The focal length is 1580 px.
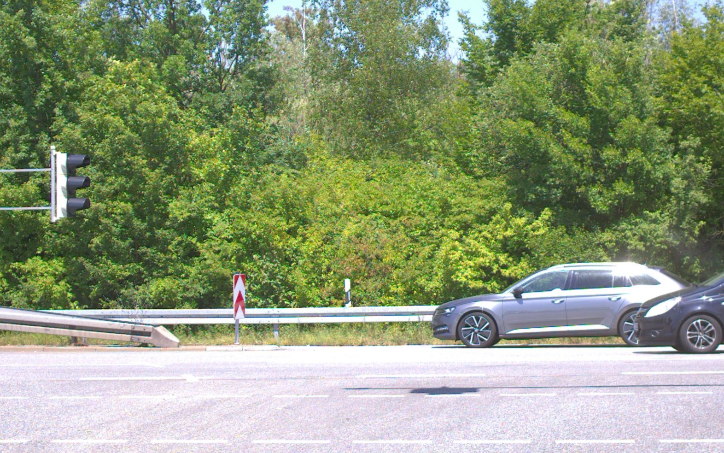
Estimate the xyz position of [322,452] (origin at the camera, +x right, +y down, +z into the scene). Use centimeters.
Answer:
(-26, 146, 1029)

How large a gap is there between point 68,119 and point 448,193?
990 centimetres

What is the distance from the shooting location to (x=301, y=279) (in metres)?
34.8

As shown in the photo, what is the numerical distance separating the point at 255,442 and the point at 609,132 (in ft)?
75.3

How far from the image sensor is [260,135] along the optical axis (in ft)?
131

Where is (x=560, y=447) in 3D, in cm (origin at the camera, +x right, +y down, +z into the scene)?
(132, 146, 1046)

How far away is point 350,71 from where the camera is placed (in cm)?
4436

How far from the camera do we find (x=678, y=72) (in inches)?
1327

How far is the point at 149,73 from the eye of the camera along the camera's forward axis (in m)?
37.8

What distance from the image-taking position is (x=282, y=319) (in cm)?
3271

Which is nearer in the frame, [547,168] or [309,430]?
[309,430]

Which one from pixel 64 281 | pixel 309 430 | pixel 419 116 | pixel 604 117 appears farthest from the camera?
pixel 419 116

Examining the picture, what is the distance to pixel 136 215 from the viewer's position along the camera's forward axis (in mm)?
35429

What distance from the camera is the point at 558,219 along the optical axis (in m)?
33.1

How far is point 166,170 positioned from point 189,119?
11.2 ft

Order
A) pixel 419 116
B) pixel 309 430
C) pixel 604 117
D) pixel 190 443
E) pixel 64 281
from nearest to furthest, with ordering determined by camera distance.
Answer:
pixel 190 443 → pixel 309 430 → pixel 604 117 → pixel 64 281 → pixel 419 116

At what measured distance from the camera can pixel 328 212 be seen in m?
36.5

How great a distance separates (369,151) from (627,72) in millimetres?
13591

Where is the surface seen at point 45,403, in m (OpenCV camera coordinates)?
(-2.81, 1.56, 14.05)

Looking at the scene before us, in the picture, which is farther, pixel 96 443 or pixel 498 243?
pixel 498 243

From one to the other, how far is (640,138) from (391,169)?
12392mm

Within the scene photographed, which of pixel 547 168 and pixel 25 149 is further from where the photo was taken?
pixel 25 149

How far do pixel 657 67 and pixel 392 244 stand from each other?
7042 mm
